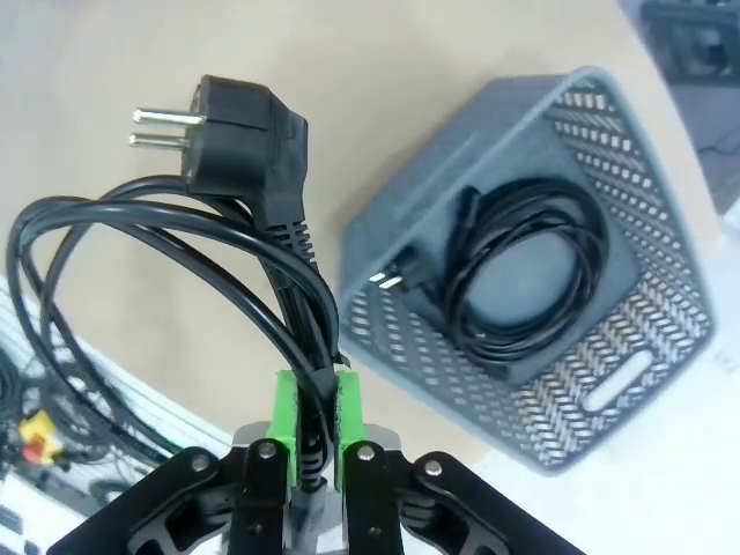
Q1. Which one's further back, point x=483, y=272 or point x=100, y=29?
[A] point x=100, y=29 [B] point x=483, y=272
A1. [B] point x=483, y=272

Q2. Is point x=46, y=513 less than 40 cm away from where the picture was taken?
[A] Yes [B] No
A2. [B] No

Q3. I need the actual distance from point x=483, y=272 to point x=350, y=84, not the on-screen one.
[A] 39.6 cm [B] 20.3 cm
A3. [B] 20.3 cm

Q4. Along the viewing direction, how far away is point x=308, y=67?
[A] 14.8 cm [B] 27.8 cm
A4. [B] 27.8 cm

Q5. From where the camera is, is point x=20, y=396 the more distant one compared to point x=350, y=84?
[A] No [B] Yes
A5. [B] Yes

Q6. What's the depth to point x=519, y=379?
[A] 21.6 cm [B] 45.2 cm [C] 94.6 cm
A6. [B] 45.2 cm

Q7. I'm wondering how far point x=46, y=513 is from point x=308, y=67.
[A] 466.3 cm [B] 117.0 cm [C] 233.6 cm
A7. [B] 117.0 cm

